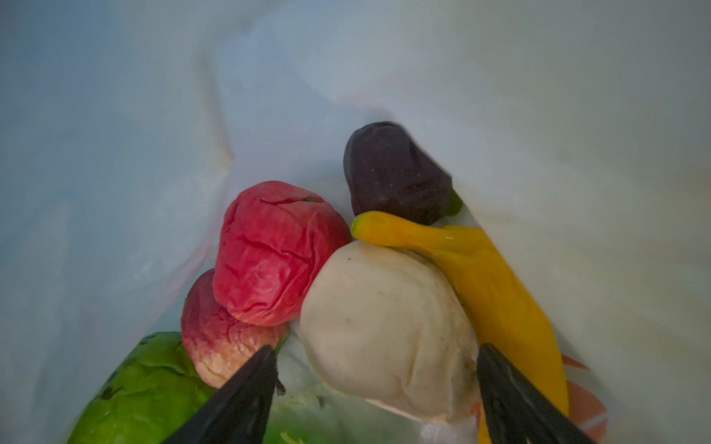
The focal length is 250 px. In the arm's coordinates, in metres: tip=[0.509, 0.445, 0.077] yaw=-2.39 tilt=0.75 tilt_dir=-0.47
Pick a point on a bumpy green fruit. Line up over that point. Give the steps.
Bumpy green fruit: pixel (154, 392)
Spot straight below the gripper: (370, 358)
Error right in the picture ≈ -0.128 m
Error up in the picture ≈ -0.030 m
Picture right, in the arm's axes = (cos(yaw), sin(yaw)) = (cos(-2.39), sin(-2.39)) = (-0.731, -0.683)
Picture up, in the arm's axes = (-sin(yaw), cos(yaw)) = (0.683, -0.731)
Move = error right × picture right + error up × picture up = -0.128 × (-0.731, -0.683) + (-0.030) × (0.683, -0.731) = (0.073, 0.109) m
Target = tip + move = (0.509, 0.445) + (0.073, 0.109) = (0.582, 0.554) m
Length of the move = √(0.073² + 0.109²) = 0.131 m
Lined up before moving (within 0.02 m)? 0.131 ≥ 0.02, so no
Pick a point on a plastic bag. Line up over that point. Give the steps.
Plastic bag: pixel (551, 96)
Spot straight below the gripper: (370, 358)
Error right in the picture ≈ 0.093 m
Error up in the picture ≈ 0.126 m
Picture right, in the arm's axes = (cos(yaw), sin(yaw)) = (cos(-2.39), sin(-2.39)) = (-0.731, -0.683)
Picture up, in the arm's axes = (-sin(yaw), cos(yaw)) = (0.683, -0.731)
Move = error right × picture right + error up × picture up = 0.093 × (-0.731, -0.683) + 0.126 × (0.683, -0.731) = (0.018, -0.156) m
Target = tip + move = (0.509, 0.445) + (0.018, -0.156) = (0.527, 0.289) m
Length of the move = √(0.018² + (-0.156)²) = 0.157 m
Lined up before moving (within 0.02 m)? 0.157 ≥ 0.02, so no
